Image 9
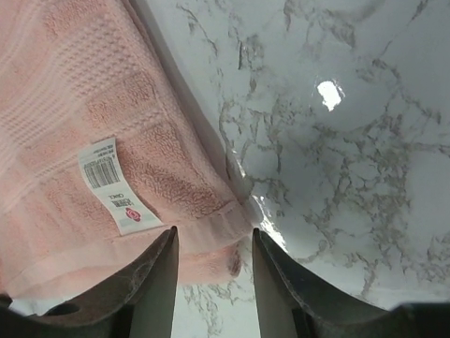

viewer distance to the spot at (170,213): 16 cm.
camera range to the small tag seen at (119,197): 17 cm.
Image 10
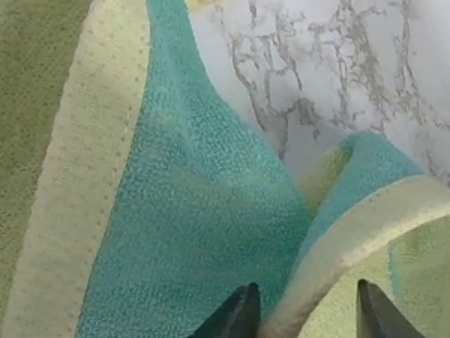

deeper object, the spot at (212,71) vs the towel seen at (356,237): The spot at (212,71).
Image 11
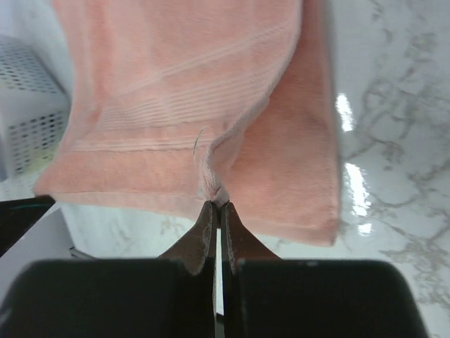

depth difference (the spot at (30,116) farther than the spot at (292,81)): 21 cm.
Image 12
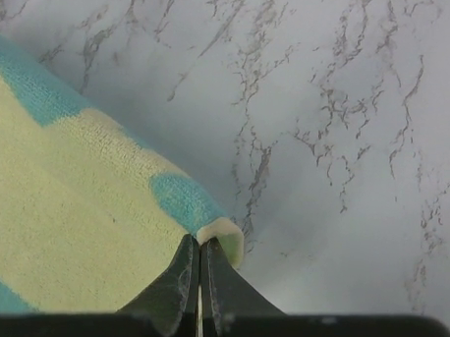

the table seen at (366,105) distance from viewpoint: 22 cm.
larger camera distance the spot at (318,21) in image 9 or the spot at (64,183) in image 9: The spot at (64,183) in image 9.
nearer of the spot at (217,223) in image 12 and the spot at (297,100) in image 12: The spot at (217,223) in image 12.
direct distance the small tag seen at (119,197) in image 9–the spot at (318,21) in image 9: 12 cm.
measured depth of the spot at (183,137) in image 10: 15 cm.
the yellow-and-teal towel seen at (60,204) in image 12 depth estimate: 25 cm.
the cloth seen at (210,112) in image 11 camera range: 22 cm.
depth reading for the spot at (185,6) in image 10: 18 cm.
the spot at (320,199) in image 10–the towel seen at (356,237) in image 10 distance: 3 cm.
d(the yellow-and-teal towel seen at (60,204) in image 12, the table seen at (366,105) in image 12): 20 cm.
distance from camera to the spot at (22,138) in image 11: 39 cm.
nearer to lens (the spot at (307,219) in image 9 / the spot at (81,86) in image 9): The spot at (307,219) in image 9.
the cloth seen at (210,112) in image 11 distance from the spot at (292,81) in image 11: 7 cm.
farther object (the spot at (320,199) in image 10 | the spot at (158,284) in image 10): The spot at (320,199) in image 10.
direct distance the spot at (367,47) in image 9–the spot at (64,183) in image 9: 17 cm.
